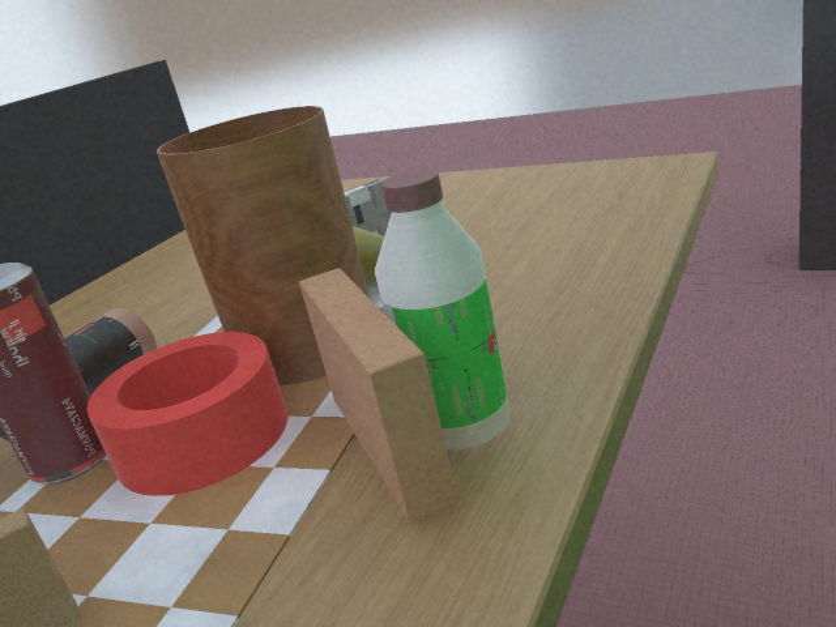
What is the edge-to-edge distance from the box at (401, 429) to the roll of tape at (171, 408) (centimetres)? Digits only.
3
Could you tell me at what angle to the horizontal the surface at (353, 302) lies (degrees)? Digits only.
0
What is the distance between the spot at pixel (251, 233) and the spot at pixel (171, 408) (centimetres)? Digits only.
12
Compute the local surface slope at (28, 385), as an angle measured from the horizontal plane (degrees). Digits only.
90
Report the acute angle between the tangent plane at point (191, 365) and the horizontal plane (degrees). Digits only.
90
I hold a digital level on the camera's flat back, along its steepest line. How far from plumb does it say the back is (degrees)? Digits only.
25
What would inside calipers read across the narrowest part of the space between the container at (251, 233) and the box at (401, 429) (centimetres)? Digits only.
4
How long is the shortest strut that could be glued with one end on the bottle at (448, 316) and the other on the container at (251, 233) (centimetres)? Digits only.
9
